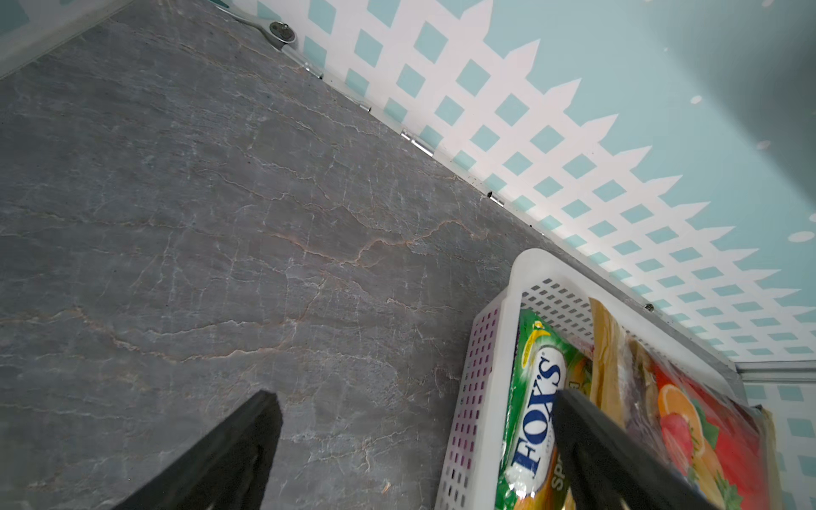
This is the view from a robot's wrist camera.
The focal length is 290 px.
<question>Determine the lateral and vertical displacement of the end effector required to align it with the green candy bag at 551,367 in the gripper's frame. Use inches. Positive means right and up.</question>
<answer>[4.5, -4.0]</answer>
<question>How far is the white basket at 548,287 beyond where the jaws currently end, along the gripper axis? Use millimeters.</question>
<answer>167</answer>
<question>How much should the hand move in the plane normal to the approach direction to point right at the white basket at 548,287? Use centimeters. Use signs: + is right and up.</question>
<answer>[13.2, -6.9]</answer>
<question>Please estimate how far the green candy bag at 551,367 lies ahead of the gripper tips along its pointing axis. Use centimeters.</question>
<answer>10.5</answer>
